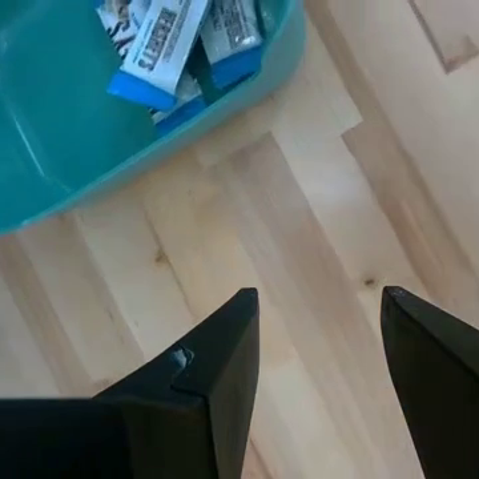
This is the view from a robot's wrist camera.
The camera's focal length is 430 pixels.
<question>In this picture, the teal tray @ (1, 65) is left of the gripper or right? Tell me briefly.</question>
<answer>That's left.</answer>
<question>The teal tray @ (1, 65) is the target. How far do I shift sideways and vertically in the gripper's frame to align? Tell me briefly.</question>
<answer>Shift 183 millimeters to the left and 61 millimeters up.</answer>
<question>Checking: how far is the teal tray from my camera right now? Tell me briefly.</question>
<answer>The camera is 255 millimeters from the teal tray.</answer>
